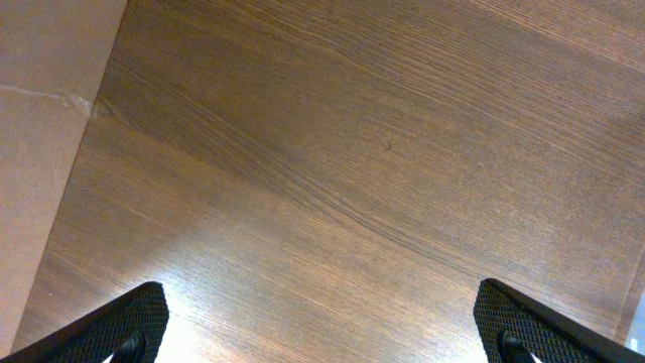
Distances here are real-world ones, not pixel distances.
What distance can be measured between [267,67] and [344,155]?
13.6 centimetres

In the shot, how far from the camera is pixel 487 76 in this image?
350 millimetres

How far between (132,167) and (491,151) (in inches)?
16.76

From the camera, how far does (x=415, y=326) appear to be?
0.38 meters

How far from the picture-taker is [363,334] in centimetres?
38.8

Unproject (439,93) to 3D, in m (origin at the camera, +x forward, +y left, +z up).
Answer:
(0.357, -0.127, 0.098)

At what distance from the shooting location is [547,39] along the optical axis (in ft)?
1.11

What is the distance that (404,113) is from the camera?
0.36 meters

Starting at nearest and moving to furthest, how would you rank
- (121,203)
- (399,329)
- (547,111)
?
(547,111) → (399,329) → (121,203)

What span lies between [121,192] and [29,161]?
0.439 ft

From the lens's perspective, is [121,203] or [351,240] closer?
[351,240]

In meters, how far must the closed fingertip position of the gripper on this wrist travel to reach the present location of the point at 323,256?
0.30

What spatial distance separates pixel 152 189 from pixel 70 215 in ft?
0.41

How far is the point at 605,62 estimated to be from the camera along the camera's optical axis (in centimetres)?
33.5

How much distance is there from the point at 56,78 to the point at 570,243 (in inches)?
25.14

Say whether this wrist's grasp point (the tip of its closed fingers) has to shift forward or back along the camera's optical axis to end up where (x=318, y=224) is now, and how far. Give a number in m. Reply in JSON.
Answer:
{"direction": "forward", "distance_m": 0.289}

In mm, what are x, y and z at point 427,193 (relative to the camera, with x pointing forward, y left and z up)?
(367, -117, -12)

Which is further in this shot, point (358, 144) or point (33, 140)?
point (33, 140)

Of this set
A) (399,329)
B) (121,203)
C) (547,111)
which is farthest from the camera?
(121,203)

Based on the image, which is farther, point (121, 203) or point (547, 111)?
point (121, 203)

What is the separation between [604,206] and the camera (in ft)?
1.13

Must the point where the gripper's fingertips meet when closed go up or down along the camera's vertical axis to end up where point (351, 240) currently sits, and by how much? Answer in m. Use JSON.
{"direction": "down", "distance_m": 0.034}

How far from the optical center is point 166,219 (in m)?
0.41

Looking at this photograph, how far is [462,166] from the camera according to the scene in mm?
360

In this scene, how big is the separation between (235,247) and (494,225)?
0.30m

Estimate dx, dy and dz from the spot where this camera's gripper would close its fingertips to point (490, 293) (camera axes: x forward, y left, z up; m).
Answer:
(-0.007, -0.046, 0.003)

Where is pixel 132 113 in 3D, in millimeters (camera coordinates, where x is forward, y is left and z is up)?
(402, 237, 85)
